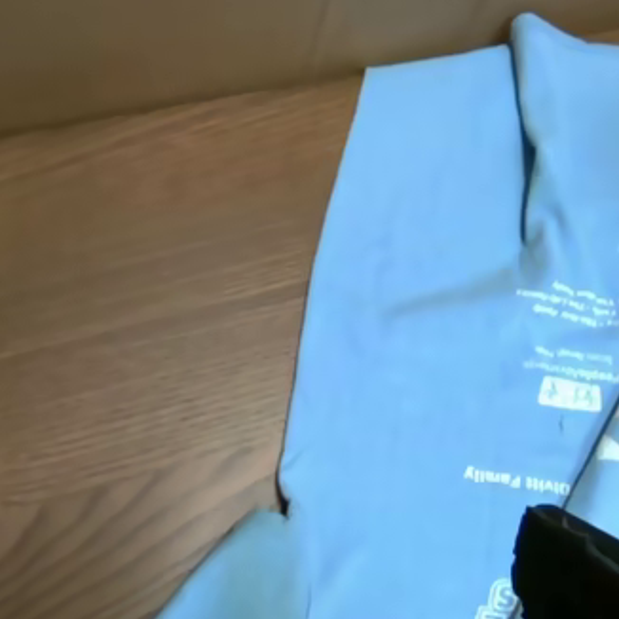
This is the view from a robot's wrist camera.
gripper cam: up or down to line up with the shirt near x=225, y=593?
Down.
